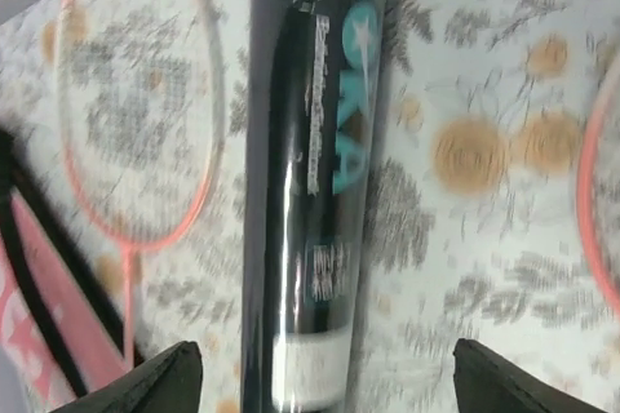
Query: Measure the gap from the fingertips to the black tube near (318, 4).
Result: The black tube is 179 mm away.
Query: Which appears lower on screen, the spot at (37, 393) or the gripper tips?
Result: The spot at (37, 393) is lower in the picture.
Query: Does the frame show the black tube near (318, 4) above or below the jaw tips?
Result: The black tube near (318, 4) appears above the jaw tips in the frame.
